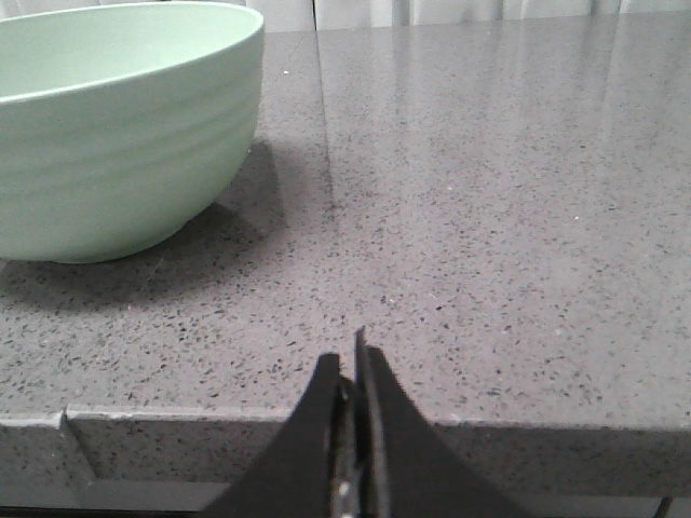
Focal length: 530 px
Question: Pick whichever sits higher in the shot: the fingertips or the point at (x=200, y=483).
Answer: The fingertips

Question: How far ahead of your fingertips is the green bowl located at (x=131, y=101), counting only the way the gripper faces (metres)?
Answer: 0.096 m

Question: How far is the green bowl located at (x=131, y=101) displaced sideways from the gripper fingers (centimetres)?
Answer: Left: 7.8 cm

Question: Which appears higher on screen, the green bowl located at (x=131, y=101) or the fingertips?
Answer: The green bowl located at (x=131, y=101)

